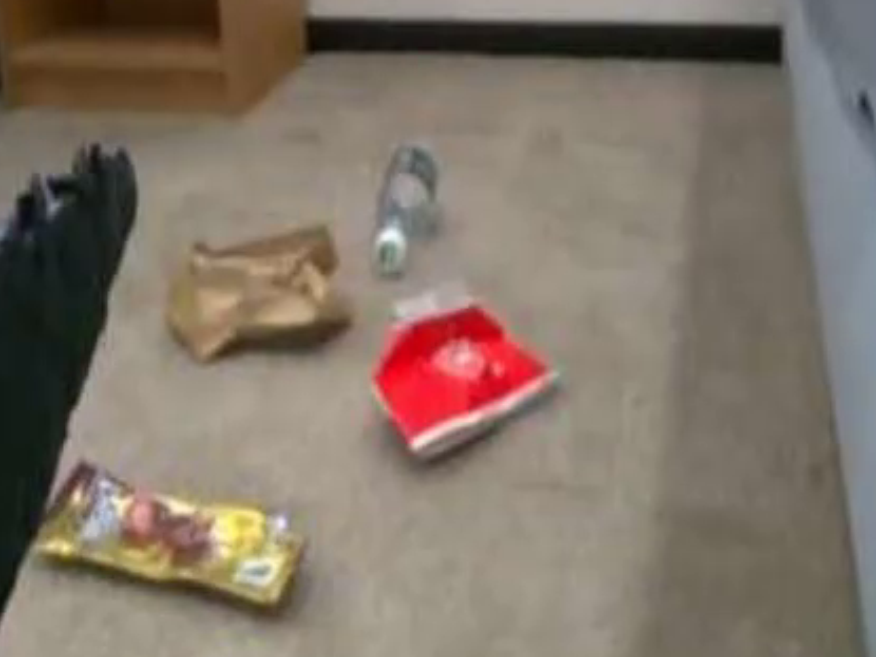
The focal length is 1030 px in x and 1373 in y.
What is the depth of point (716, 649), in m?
0.65
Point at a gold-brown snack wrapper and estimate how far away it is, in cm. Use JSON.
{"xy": [254, 292], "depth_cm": 97.5}
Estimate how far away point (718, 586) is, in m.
0.70
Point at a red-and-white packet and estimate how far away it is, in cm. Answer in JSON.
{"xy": [450, 377], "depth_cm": 85.3}
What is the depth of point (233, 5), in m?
1.55
